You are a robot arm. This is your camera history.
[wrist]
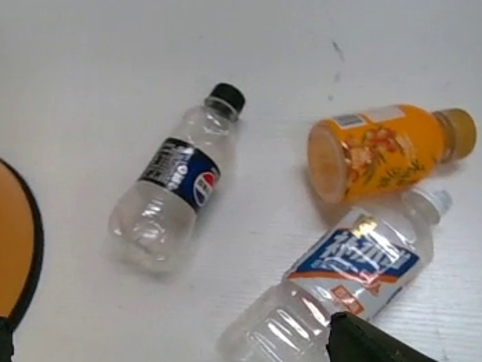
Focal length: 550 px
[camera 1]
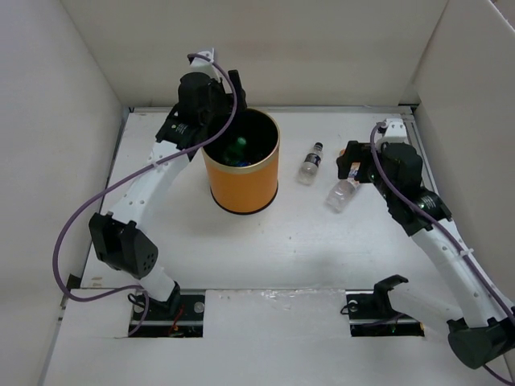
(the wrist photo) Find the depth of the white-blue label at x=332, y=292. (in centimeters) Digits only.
35.0
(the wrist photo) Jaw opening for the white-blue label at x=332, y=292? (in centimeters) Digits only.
5.9
